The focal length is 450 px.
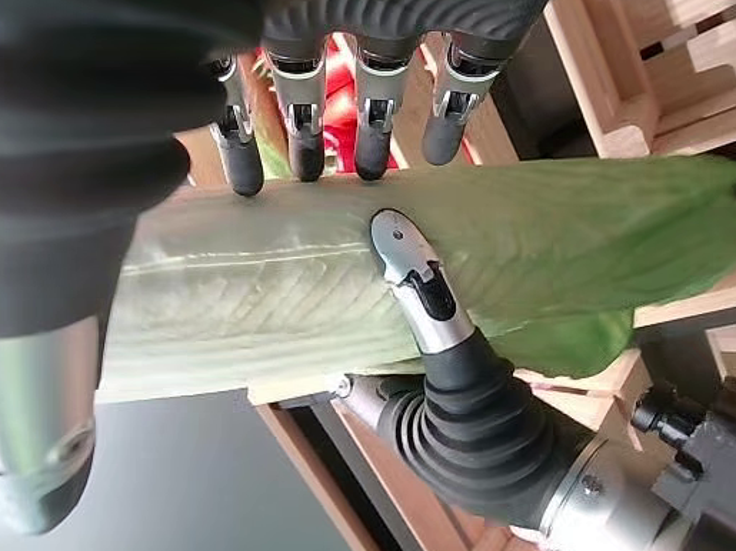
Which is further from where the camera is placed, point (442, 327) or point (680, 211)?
point (680, 211)

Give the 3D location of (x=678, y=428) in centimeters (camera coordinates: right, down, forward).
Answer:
(11.9, 5.9, 17.9)

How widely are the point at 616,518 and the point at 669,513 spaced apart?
18 millimetres

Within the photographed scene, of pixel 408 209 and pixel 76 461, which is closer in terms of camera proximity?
pixel 76 461

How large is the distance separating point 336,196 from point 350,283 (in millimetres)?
37

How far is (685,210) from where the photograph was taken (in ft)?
0.784

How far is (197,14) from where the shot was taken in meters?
0.053

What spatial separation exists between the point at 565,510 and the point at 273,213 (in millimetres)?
162

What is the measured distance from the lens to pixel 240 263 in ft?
0.504

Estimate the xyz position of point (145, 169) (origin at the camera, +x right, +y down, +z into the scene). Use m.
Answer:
(-0.030, -0.014, 0.061)

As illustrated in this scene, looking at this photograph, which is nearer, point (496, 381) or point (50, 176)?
point (50, 176)

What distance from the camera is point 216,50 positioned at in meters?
0.059

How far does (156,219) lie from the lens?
0.473ft

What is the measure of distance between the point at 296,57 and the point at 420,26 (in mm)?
46

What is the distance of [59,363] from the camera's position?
0.229 ft

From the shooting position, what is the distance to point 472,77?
14.6 centimetres

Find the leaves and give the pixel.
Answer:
(513,254)

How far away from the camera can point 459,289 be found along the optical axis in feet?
0.647
